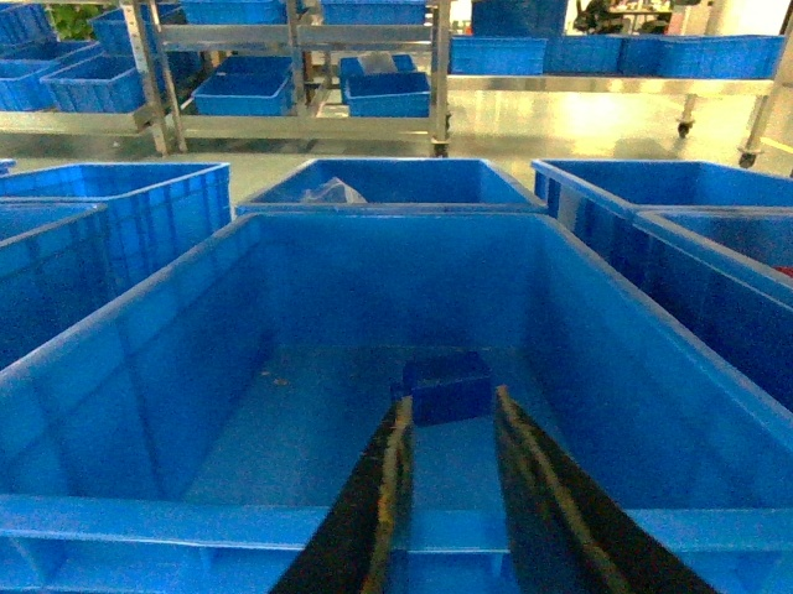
### left or right to line up w/ the big blue bin @ (150,373)? Reply in plain English.
From the hand's current position, the big blue bin @ (150,373) is to the left.

### Quick check: fingertips to the big blue bin @ (150,373), along the approach axis, how far in inches? Reply in plain English.
Along where the gripper points, the separation between its tips and the big blue bin @ (150,373) is 6.6 in.

